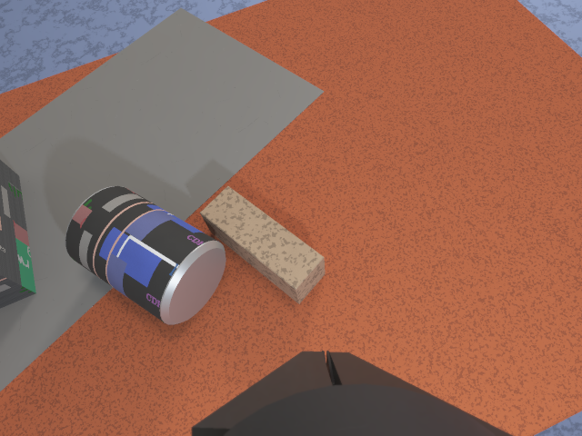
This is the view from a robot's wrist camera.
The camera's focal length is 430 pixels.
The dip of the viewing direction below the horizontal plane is 62 deg.
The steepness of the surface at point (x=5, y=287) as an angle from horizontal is 90 deg.
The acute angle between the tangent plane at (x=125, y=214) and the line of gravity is 73 deg.
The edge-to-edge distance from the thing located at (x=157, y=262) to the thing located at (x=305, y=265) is 0.9 centimeters.
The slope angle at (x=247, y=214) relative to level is 0 deg.
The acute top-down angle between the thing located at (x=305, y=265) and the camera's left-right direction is 41 deg.
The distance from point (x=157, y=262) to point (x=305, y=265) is 10.9 centimeters.
